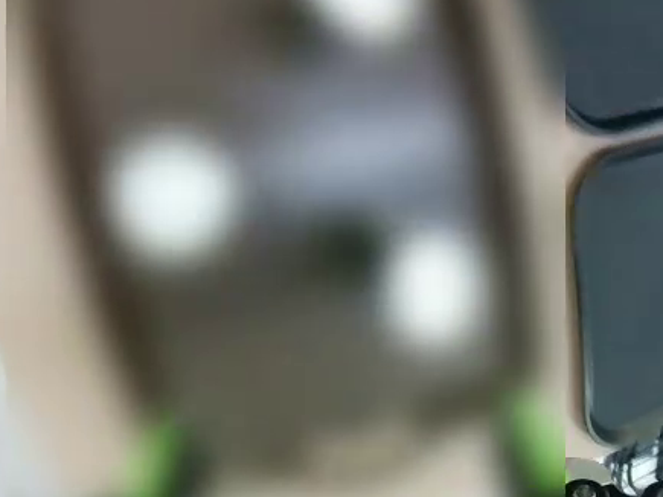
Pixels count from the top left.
**Question:** Which is the more distant of the spot at (221, 20) and the spot at (657, 363)?
**Answer:** The spot at (657, 363) sits farther back.

**Question:** Tell me how far into the scene the spot at (643, 118) sits, measured from the camera. A rough figure will do.
**Answer:** Roughly 39cm from the viewpoint.

**Question:** Estimate depth: the spot at (454, 113). A rough figure will do.
**Answer:** It's 36cm away.

